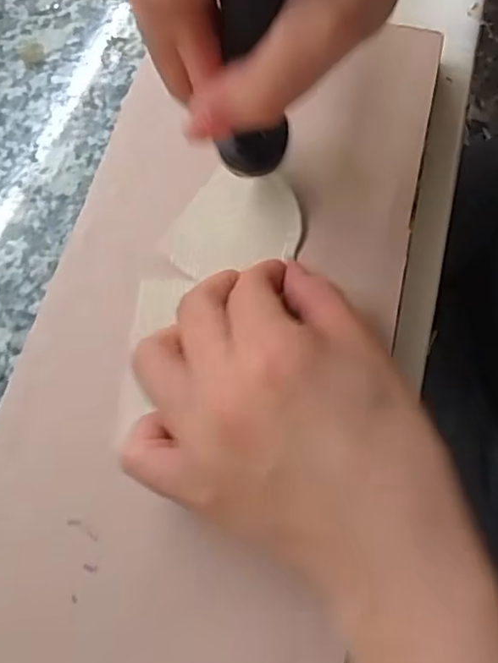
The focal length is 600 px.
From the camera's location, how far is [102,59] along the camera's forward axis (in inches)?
12.08

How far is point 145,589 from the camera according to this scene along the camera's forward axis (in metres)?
0.254

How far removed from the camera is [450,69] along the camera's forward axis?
12.64 inches

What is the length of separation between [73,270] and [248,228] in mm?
85

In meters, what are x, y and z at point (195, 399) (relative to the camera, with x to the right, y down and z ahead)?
(-0.018, 0.019, 0.212)

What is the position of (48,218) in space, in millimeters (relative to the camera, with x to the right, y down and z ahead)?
(-98, -59, 290)

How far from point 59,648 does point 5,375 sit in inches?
4.06

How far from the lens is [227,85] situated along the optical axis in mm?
178

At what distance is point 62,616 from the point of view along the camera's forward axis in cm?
25.7

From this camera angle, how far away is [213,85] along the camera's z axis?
0.586ft

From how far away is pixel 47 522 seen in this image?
263 millimetres

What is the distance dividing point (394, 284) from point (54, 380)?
15.5 centimetres

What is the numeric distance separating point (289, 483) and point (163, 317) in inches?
4.13

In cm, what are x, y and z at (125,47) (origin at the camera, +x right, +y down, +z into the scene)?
(-7.0, -16.3, 31.0)

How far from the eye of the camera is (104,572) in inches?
10.09

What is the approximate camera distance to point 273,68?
0.564 feet
